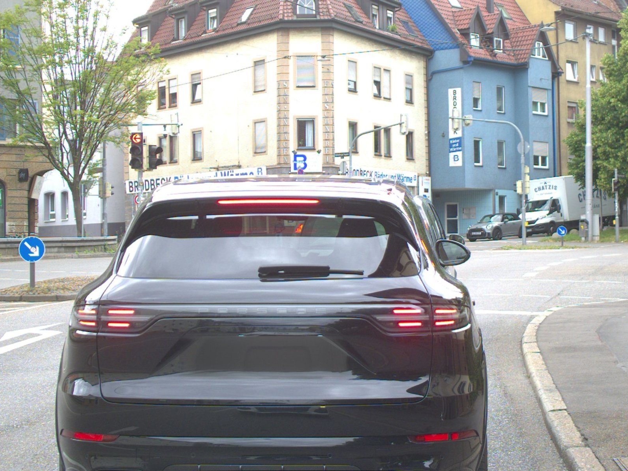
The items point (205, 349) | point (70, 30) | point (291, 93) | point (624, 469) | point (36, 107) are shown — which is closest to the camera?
point (205, 349)

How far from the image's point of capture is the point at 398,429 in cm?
555

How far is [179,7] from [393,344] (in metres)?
75.5

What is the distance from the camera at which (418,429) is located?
5.54 metres

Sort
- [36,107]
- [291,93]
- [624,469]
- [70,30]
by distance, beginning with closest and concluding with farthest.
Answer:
[624,469]
[70,30]
[36,107]
[291,93]

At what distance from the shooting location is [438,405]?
5.58 metres

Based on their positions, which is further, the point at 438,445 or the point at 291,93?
the point at 291,93

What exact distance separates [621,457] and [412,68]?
69219 mm

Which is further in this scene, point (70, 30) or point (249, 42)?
point (249, 42)

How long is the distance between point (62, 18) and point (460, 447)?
161 feet

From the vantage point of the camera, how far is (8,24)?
168 feet

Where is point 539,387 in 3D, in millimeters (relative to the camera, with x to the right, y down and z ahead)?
(1863, 1245, 11146)

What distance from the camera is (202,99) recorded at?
247 ft

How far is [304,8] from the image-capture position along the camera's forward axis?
227 ft

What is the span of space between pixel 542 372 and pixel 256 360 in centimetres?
628

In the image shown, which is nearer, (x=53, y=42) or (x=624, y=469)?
(x=624, y=469)

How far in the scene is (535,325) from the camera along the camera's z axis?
653 inches

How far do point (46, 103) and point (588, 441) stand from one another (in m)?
51.7

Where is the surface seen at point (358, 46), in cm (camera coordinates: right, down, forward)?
(234, -984, 7059)

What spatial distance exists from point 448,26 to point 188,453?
2939 inches

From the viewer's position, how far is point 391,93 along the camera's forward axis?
73.8 m

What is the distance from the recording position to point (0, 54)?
2017 inches

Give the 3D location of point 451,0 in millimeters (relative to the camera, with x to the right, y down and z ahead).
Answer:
(8096, -13766, 79347)
